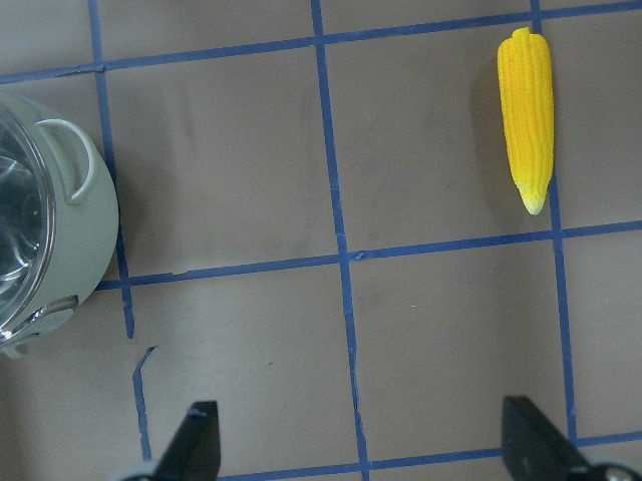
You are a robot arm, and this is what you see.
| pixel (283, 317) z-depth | 517 mm. |
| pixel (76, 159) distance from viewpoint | 415 mm. |
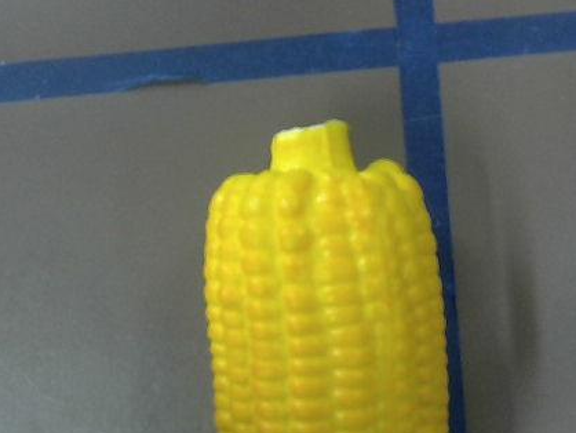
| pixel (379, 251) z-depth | 121 mm. |
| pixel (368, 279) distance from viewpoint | 120 mm. |
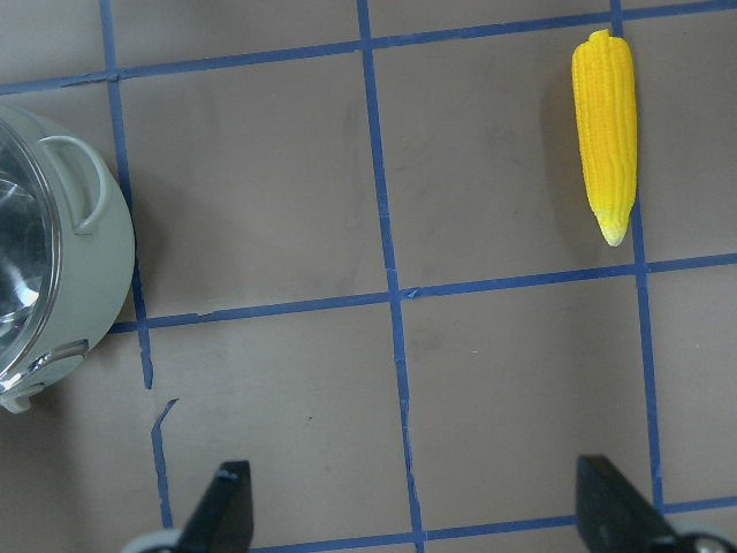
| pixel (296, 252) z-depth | 509 mm. |
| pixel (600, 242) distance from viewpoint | 506 mm. |
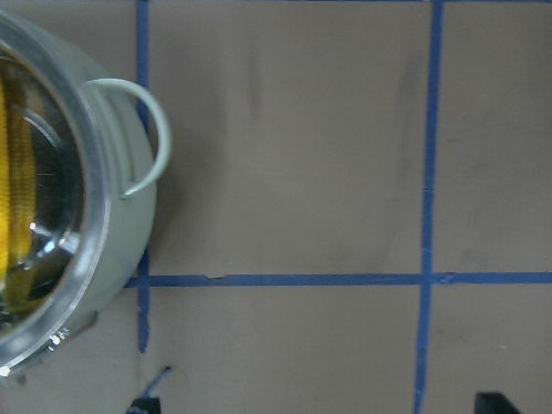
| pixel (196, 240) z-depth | 434 mm. |
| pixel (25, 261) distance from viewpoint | 381 mm. |
